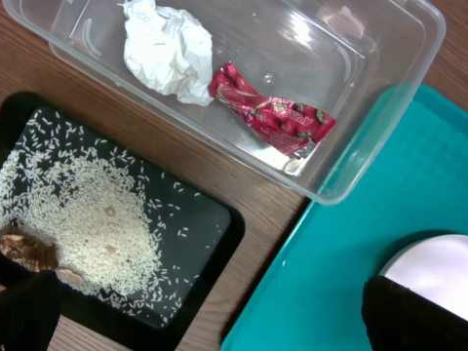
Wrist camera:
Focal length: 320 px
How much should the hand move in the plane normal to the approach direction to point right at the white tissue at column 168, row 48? It's 4.4cm left and 4.9cm up.
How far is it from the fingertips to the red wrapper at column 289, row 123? That's about 24.1cm.
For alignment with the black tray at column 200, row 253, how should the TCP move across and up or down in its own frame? Shift 1.6cm left and 16.9cm down.
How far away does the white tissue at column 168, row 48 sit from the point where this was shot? Maybe 30.4cm.
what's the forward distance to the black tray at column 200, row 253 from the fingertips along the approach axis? I'd say 21.8cm.
